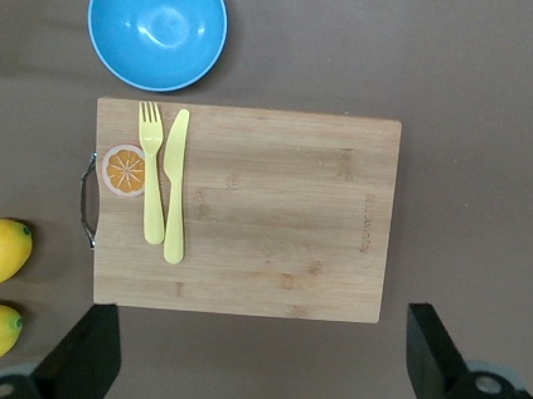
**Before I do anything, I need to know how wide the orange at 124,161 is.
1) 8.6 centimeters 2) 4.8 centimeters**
2

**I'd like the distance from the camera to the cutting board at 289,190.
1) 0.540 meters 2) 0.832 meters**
1

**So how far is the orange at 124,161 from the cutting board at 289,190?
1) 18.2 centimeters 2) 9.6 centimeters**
1

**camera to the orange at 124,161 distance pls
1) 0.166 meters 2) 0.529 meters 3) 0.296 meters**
2

